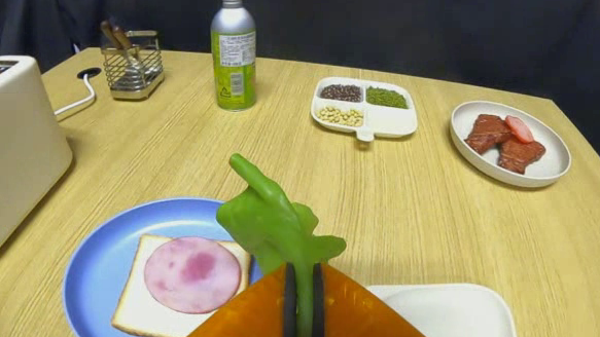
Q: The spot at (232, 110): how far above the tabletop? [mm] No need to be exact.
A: about 0 mm
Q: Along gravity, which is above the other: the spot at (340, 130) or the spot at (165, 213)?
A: the spot at (165, 213)
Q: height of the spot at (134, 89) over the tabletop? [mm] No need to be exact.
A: about 24 mm
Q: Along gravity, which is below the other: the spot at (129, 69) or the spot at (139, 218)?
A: the spot at (139, 218)
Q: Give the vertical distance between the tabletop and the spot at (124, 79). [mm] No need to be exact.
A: about 39 mm
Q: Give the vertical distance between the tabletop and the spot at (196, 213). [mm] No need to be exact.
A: about 21 mm
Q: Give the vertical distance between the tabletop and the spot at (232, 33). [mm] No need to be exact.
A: about 135 mm
